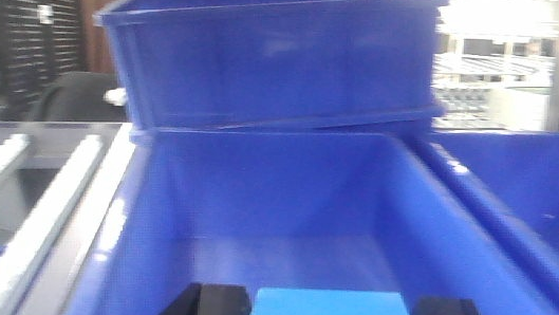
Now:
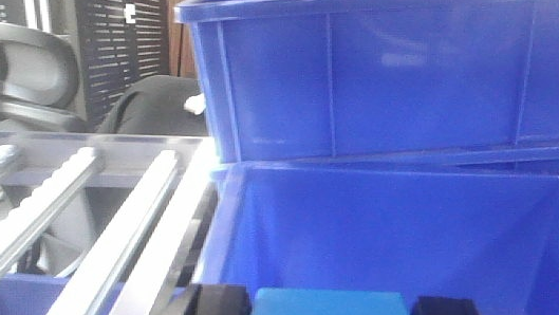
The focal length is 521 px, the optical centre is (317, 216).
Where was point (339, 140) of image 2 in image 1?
[227, 111]
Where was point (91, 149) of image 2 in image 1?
[24, 135]
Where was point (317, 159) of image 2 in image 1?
[212, 126]
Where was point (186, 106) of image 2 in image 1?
[106, 98]
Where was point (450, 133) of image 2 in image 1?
[307, 105]
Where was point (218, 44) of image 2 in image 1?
[132, 42]
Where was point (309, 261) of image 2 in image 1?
[211, 203]
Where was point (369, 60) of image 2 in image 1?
[243, 53]
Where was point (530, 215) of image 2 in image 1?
[365, 161]
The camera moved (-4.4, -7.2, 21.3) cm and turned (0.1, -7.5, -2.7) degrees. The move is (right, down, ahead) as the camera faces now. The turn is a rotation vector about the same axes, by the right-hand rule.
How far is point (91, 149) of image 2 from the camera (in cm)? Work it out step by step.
Match in image 1: (24, 135)
Lens distortion: small
Corrected for the turn = (24, 135) rotated by (-0.1, 7.5, 2.7) degrees = (112, 129)
Parallax in x = 112 − 91 = 21 px
Pixels from centre = 112 − 317 = -205 px
Depth = (focal length × move right − pixels from centre × move ahead) / parallax = (521 × (-4.4) − (-205) × 21.3) / 21 = (-2292.4 − (-4366.5)) / 21 = 2074.1 / 21 = 98.8 cm
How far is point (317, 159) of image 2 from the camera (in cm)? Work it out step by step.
Match in image 1: (212, 126)
Lens distortion: small
Corrected for the turn = (212, 126) rotated by (-0.1, 7.5, 2.7) degrees = (286, 125)
Parallax in y = 125 − 159 = -34 px
Pixels from centre = 125 − 216 = -91 px
Depth = (focal length × move down − pixels from centre × move ahead) / parallax = (521 × (-7.2) − (-91) × 21.3) / (-34) = (-3751.2 − (-1938.3)) / (-34) = -1812.9 / (-34) = 53.3 cm
